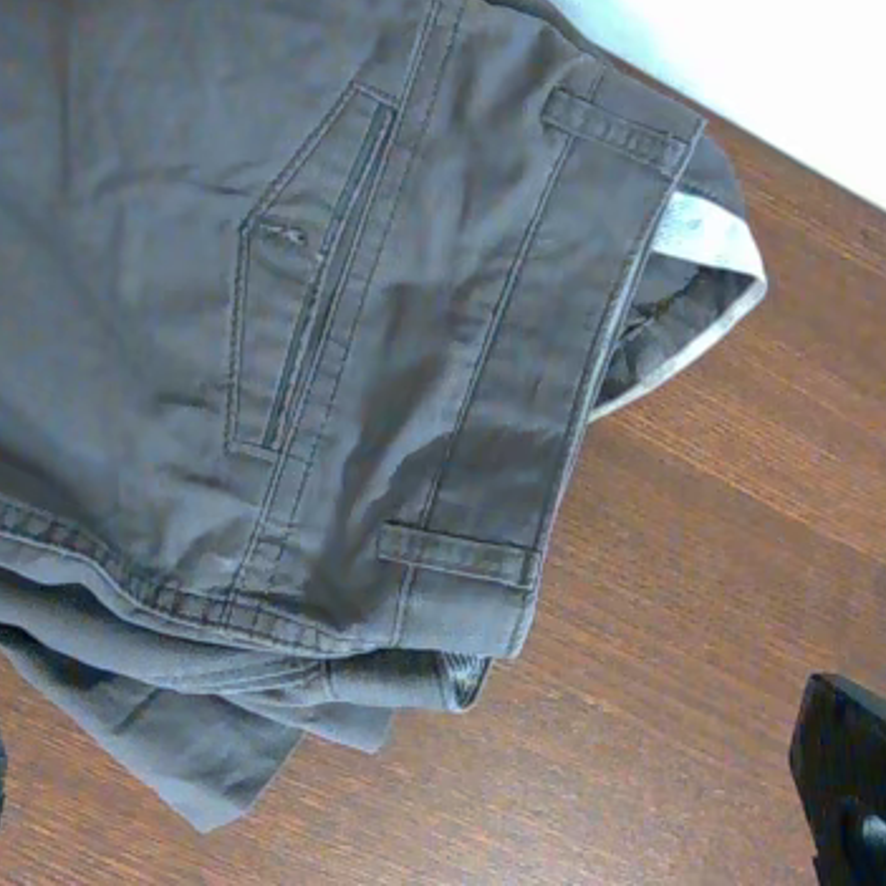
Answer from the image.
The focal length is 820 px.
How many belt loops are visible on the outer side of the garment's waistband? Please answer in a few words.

Two belt loops.

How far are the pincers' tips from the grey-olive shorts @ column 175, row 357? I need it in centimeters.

18.1cm.

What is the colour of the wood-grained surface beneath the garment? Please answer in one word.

Brown

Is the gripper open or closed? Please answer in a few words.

It is open.

